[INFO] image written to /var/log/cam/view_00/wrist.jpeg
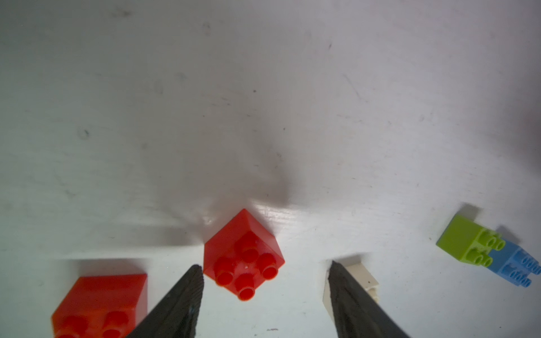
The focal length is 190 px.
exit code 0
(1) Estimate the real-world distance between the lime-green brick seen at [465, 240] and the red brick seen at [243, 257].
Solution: Somewhere around 18.2 cm.
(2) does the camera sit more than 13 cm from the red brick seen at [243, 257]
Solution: no
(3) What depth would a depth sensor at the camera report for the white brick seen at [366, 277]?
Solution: Roughly 14.1 cm from the viewpoint.
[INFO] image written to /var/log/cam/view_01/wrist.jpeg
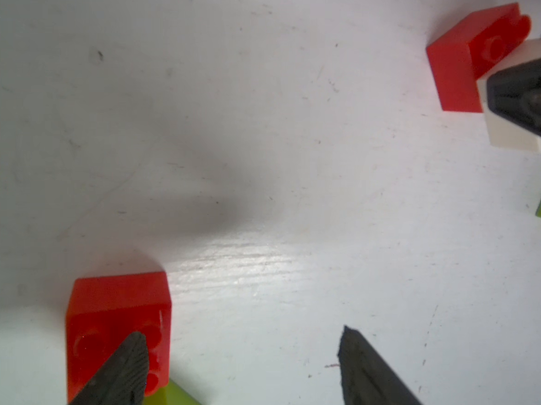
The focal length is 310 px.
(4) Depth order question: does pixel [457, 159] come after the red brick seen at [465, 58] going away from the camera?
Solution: yes
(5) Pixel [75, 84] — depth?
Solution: About 8.8 cm from the camera.
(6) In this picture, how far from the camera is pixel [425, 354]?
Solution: It's 20.2 cm away.
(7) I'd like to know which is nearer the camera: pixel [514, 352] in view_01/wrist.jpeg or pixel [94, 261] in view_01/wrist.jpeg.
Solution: Pixel [94, 261] in view_01/wrist.jpeg, it seems.
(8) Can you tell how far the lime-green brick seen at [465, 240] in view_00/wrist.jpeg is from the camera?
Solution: Roughly 15.2 cm.
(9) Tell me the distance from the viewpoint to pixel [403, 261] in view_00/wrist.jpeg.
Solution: I'd say 16.3 cm.
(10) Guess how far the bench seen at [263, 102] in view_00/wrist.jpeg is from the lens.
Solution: I'd estimate 9.3 cm.
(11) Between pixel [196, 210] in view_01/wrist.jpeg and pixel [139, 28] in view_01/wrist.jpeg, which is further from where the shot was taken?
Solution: Pixel [196, 210] in view_01/wrist.jpeg is further.
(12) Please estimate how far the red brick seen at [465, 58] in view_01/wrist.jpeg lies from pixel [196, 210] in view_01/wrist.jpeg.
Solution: I'd say 12.1 cm.
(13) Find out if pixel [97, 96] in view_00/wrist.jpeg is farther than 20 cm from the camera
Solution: no
